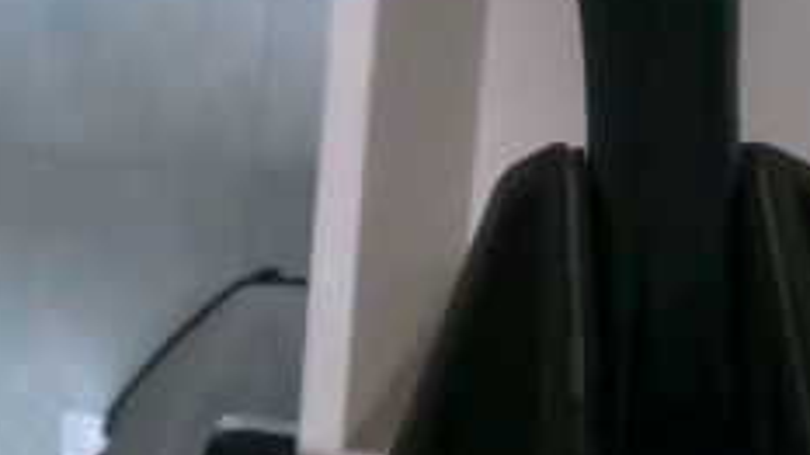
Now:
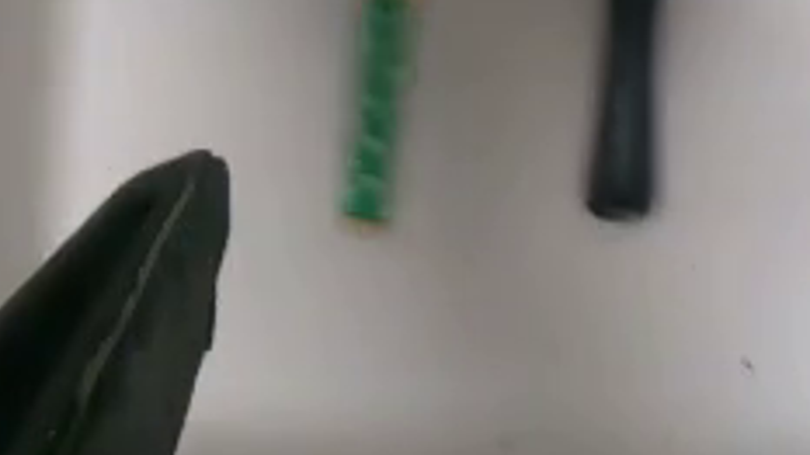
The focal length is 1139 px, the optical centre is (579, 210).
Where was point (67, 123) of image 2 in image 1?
[489, 68]
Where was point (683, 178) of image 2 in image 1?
out of view
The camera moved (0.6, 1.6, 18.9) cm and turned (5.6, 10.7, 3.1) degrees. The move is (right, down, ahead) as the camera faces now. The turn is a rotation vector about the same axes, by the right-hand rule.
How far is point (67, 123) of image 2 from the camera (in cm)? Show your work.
Match in image 1: (489, 68)
Lens distortion: small
With the camera's turn undone = (489, 68) rotated by (-5.6, -10.7, -3.1) degrees = (266, 189)
Disparity in x = 266 − 67 = 199 px
Pixels from centre = 266 − 579 = -313 px
Depth = (focal length × move right − pixels from centre × move ahead) / disparity = (1139 × 0.6 − (-313) × 18.9) / 199 = (683.4 − (-5915.7)) / 199 = 6599.1 / 199 = 33.2 cm
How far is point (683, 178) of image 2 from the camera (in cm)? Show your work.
Match in image 1: out of view, so can't triangulate
Depth ≈ 33.3 cm
